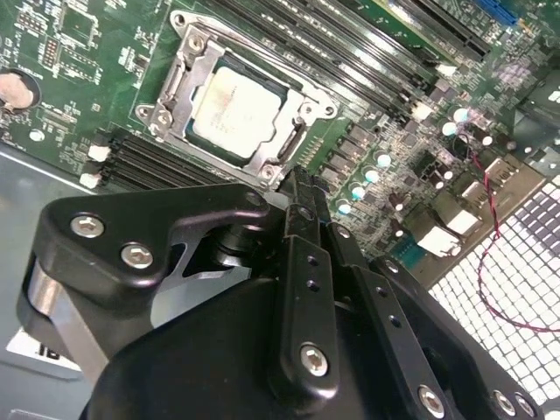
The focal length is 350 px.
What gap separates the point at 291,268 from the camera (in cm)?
8.5

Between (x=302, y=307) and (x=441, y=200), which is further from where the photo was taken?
(x=441, y=200)

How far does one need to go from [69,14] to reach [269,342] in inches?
7.71

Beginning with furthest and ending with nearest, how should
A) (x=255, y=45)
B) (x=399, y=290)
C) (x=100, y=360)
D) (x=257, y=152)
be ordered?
(x=257, y=152) → (x=255, y=45) → (x=399, y=290) → (x=100, y=360)

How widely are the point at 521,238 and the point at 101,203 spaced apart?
20.6 centimetres

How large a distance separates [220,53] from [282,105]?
0.139 feet

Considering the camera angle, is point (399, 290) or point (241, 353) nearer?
point (241, 353)

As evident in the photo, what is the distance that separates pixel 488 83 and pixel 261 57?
13.0cm

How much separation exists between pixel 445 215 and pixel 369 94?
9.0 centimetres

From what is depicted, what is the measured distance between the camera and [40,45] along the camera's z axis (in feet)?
0.603

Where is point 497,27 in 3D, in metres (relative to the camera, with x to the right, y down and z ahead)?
(0.115, -0.095, 0.180)

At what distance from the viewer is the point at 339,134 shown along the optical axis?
0.211 metres

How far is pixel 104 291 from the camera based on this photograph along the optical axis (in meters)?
0.065

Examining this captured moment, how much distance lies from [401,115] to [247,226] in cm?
13.1

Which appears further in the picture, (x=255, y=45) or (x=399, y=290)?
(x=255, y=45)

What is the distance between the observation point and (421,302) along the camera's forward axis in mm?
104

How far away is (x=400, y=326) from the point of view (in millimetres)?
82

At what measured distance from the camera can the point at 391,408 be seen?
6.5 centimetres

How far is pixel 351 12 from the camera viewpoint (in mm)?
174

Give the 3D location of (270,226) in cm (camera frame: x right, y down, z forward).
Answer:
(-0.2, 0.6, 11.1)

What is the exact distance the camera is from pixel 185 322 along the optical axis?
0.066m

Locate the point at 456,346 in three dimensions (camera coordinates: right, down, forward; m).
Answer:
(0.047, 0.036, 0.091)

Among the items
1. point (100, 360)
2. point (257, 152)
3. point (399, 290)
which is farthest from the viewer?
point (257, 152)
